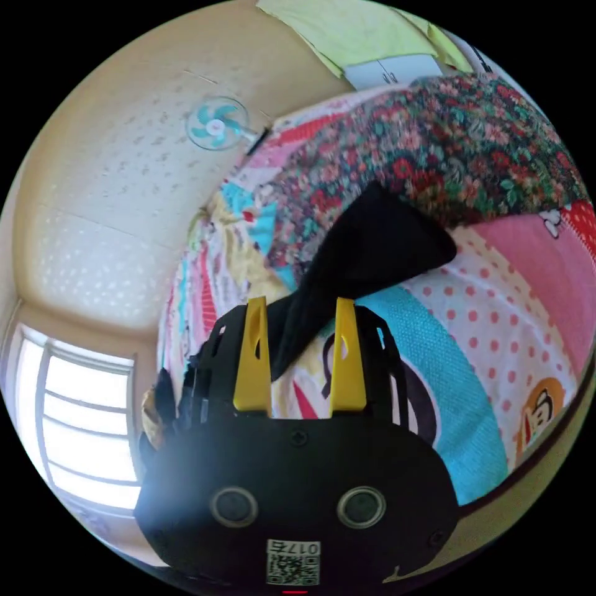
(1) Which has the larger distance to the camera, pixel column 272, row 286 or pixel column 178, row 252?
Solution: pixel column 178, row 252
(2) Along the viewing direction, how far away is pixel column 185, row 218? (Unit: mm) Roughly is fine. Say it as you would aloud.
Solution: nine hundred ninety-seven millimetres
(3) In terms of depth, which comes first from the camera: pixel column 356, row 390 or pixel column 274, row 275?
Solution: pixel column 356, row 390
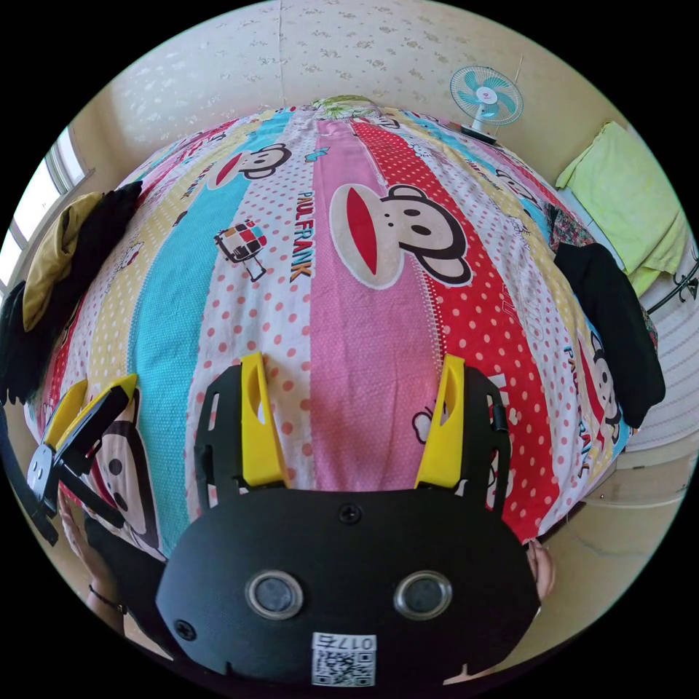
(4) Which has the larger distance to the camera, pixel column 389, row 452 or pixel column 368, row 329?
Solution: pixel column 368, row 329
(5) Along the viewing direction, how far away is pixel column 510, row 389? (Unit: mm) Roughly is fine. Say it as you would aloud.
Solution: one hundred thirty-seven millimetres
